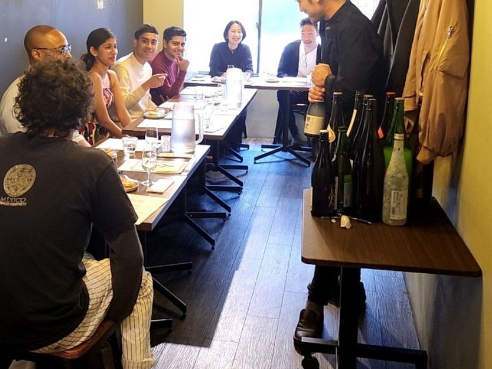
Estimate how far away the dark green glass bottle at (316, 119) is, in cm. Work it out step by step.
Opposite edges: (315, 101), (315, 137)
Actual size ≈ 14.6 cm
Size in pixels = 137 - 101 = 36 px
Focal length ≈ 600 px
Distance = focal length · actual size / size in pixels = 600 · 14.6 / 36 = 243.3 cm
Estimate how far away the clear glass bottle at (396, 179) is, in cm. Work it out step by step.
Opposite edges: (398, 133), (393, 226)
Actual size ≈ 30.9 cm
Size in pixels = √((398 - 393)² + (226 - 133)²) = 93 px
Distance = focal length · actual size / size in pixels = 600 · 30.9 / 93 = 199.4 cm
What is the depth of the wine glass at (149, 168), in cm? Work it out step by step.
Opposite edges: (149, 149), (149, 187)
Actual size ≈ 16.7 cm
Size in pixels = 187 - 149 = 38 px
Distance = focal length · actual size / size in pixels = 600 · 16.7 / 38 = 263.7 cm
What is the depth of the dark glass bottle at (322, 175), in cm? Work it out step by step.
Opposite edges: (322, 131), (322, 217)
Actual size ≈ 29.9 cm
Size in pixels = 217 - 131 = 86 px
Distance = focal length · actual size / size in pixels = 600 · 29.9 / 86 = 208.6 cm
